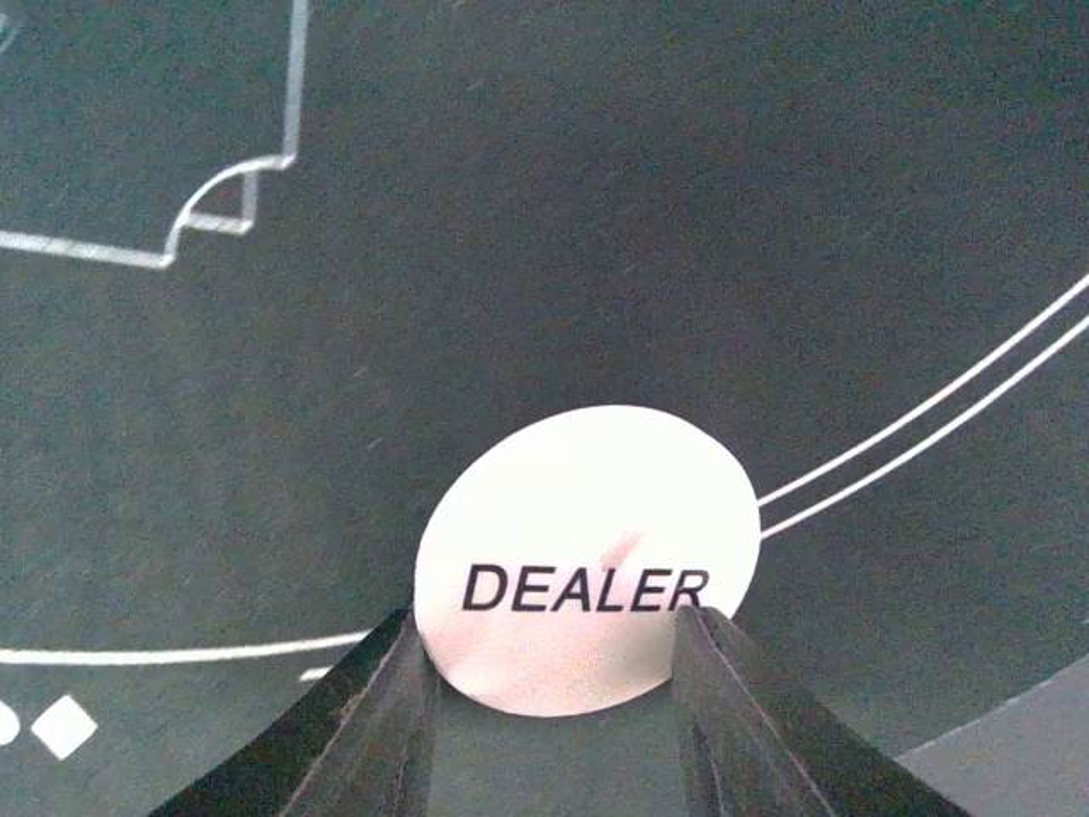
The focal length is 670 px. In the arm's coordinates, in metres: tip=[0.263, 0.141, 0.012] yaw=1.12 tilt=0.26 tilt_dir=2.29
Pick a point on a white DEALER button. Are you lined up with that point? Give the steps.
White DEALER button: pixel (587, 554)
Spot straight below the gripper: (556, 642)
Gap right in the image ≈ 0.004 m
Gap up in the image ≈ 0.015 m
Image right, in the arm's axes = (cos(yaw), sin(yaw)) = (cos(1.12), sin(1.12)) = (0.436, 0.900)
Image up, in the arm's axes = (-sin(yaw), cos(yaw)) = (-0.900, 0.436)
Move = gap right × image right + gap up × image up = 0.004 × (0.436, 0.900) + 0.015 × (-0.900, 0.436) = (-0.012, 0.010) m
New position = tip + move = (0.263, 0.141) + (-0.012, 0.010) = (0.251, 0.151) m
Distance to move = √((-0.012)² + 0.010²) = 0.016 m
Lined up (within 0.02 m)? 0.016 < 0.02, so yes
